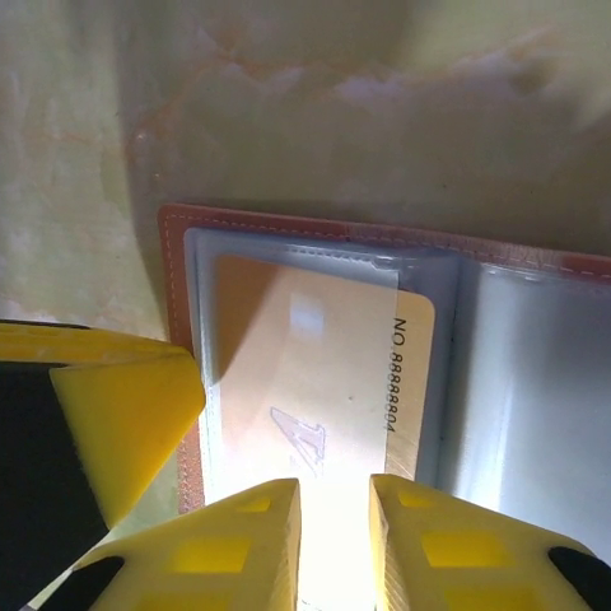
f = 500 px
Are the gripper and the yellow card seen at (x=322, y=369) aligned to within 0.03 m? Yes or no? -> Yes.
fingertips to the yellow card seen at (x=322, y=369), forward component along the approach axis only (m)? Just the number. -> 0.021
